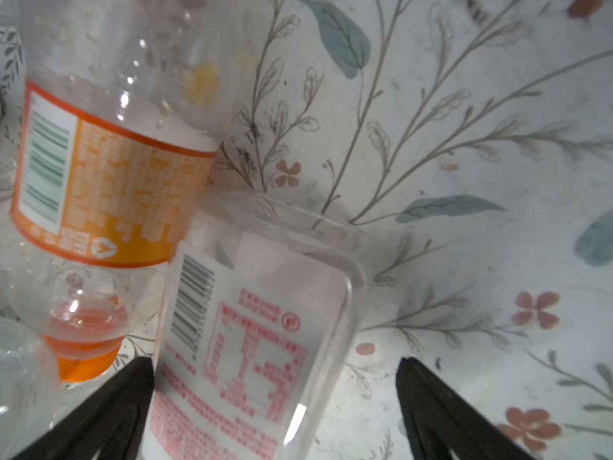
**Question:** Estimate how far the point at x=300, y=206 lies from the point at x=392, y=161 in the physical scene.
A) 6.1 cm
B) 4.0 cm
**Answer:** B

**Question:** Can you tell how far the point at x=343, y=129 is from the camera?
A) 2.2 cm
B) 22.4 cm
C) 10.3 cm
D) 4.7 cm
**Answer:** C

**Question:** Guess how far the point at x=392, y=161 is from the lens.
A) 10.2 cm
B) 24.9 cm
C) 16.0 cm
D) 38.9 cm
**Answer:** A

